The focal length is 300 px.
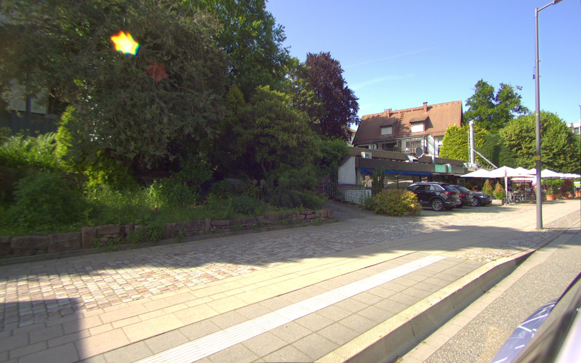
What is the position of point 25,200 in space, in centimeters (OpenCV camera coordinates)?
(-513, 42, 590)

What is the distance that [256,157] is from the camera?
10606mm

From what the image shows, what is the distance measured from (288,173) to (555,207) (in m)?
17.5

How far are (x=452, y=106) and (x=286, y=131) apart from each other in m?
52.3

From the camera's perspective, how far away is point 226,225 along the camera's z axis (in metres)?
8.00

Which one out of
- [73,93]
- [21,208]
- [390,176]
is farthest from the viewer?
[390,176]

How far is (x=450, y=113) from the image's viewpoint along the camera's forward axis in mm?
51585

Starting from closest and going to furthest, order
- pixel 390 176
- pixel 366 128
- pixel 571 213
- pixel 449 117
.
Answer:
pixel 571 213
pixel 390 176
pixel 449 117
pixel 366 128

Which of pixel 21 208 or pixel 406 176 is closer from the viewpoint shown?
pixel 21 208

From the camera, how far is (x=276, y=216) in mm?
9147

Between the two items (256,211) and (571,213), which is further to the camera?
(571,213)

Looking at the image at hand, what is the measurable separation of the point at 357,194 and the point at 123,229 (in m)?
11.5

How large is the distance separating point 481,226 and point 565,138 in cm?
3720

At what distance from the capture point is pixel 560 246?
7014 millimetres

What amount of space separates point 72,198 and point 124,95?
315 centimetres

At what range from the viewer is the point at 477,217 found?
41.3ft

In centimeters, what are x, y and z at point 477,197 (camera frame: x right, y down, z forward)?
(1256, 126, 1975)

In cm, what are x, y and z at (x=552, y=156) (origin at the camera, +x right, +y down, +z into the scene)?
(3182, -251, 3592)

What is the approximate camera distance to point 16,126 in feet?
36.8

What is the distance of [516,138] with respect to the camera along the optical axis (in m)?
38.2

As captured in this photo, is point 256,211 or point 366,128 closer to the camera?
point 256,211

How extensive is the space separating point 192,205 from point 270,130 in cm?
349

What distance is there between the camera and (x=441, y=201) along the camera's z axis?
53.2 ft
